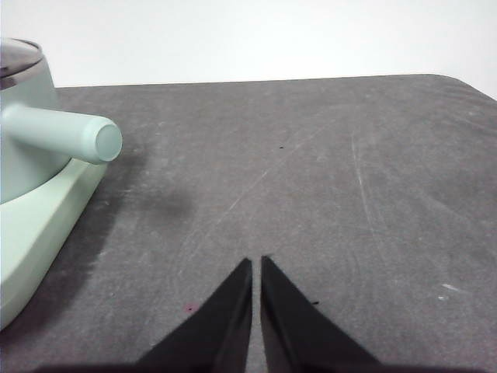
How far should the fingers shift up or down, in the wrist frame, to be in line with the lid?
up 0.068 m
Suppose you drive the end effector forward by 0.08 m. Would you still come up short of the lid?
yes
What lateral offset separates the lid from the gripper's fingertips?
left 0.182 m
